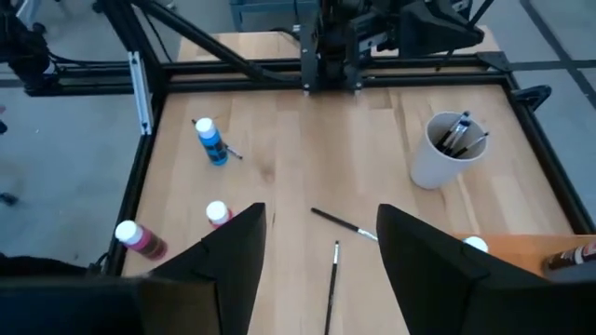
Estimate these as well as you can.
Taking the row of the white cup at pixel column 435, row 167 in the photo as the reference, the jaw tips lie below it.
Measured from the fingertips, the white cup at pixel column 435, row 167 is 39 cm away.
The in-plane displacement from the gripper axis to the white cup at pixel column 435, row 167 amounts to 20 cm to the right and 11 cm down.
